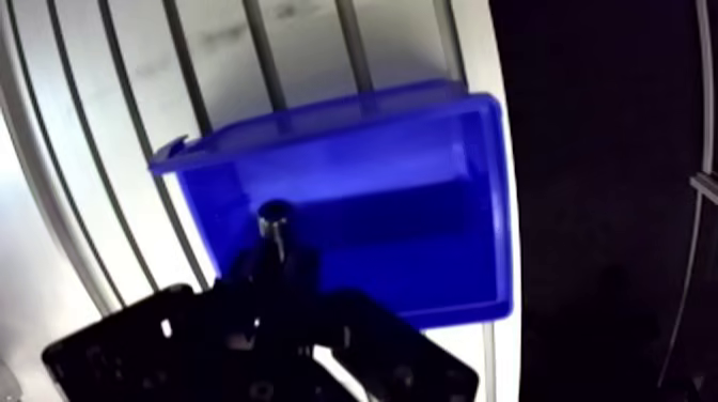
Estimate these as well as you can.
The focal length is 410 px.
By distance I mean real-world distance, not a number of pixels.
- Tell me the distance between the spot at pixel (x=648, y=235) and the spot at pixel (x=575, y=238).
- 12.8 inches.
- So how far away from us is the spot at pixel (x=155, y=235) in this picture?
- 10.9 inches.
- Work out how far the spot at pixel (x=648, y=235) is from the camera's viewpoint.
- 47.7 inches.
- Checking: how far is the spot at pixel (x=619, y=195) from the spot at pixel (x=405, y=97)?
- 51.6 inches.
